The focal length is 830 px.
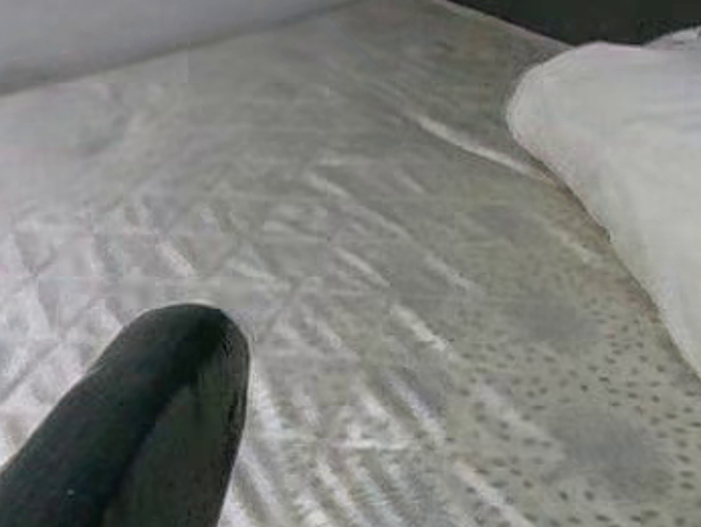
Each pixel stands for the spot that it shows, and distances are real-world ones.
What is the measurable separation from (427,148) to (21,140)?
582 millimetres

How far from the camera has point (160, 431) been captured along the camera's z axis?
0.08 metres

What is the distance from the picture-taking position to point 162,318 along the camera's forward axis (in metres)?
0.10

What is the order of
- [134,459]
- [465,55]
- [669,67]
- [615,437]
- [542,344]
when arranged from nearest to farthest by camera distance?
[134,459]
[615,437]
[542,344]
[669,67]
[465,55]

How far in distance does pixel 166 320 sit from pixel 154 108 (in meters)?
1.23

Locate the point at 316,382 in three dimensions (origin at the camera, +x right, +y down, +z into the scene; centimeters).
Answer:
(-2.8, 10.3, 70.7)

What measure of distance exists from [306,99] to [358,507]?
2.543 ft

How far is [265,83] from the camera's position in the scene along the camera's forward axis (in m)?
1.31

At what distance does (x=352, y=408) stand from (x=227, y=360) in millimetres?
585

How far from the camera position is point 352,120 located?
1160 millimetres

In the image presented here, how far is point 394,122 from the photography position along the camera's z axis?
114.0cm

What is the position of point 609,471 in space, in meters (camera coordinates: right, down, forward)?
(0.190, 0.153, 0.578)

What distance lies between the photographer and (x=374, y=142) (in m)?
1.09

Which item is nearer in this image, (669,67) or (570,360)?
(570,360)

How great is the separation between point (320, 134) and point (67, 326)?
450mm

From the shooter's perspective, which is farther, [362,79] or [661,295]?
[362,79]

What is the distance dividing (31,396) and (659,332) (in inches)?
21.77

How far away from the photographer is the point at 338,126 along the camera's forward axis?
1.15 metres

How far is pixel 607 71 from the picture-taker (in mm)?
877

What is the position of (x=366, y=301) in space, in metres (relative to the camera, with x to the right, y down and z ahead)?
(0.017, 0.038, 0.797)

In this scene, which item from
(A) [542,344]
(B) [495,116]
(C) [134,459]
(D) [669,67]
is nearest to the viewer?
(C) [134,459]

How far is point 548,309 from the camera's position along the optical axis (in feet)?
2.47

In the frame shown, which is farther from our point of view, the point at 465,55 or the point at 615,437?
the point at 465,55
